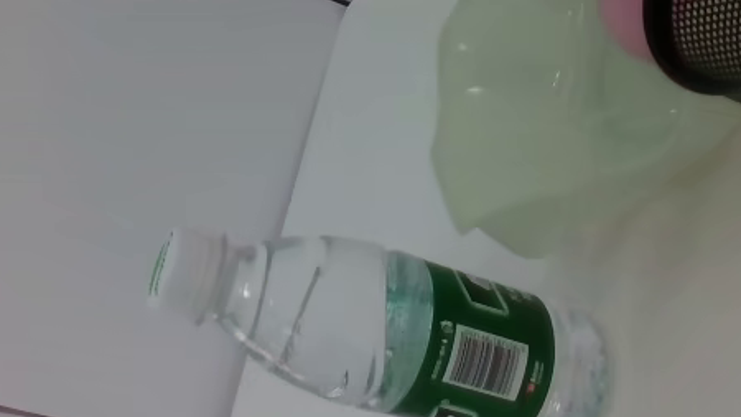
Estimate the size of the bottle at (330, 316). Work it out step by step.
Physical size: about 17.8 cm
Edge pixels: (155, 265), (605, 396)
Size in pixels = sqrt((605 - 155)^2 + (396 - 265)^2) = 469 px
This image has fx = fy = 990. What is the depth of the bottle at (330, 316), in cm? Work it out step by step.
Distance from the camera = focal length * physical size / size in pixels = 990 * 17.8 / 469 = 37.6 cm
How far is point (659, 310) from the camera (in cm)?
37.6
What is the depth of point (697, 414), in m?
0.34
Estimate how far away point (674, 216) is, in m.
0.39
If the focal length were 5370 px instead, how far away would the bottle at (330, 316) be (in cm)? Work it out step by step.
Distance from the camera = focal length * physical size / size in pixels = 5370 * 17.8 / 469 = 203.8 cm
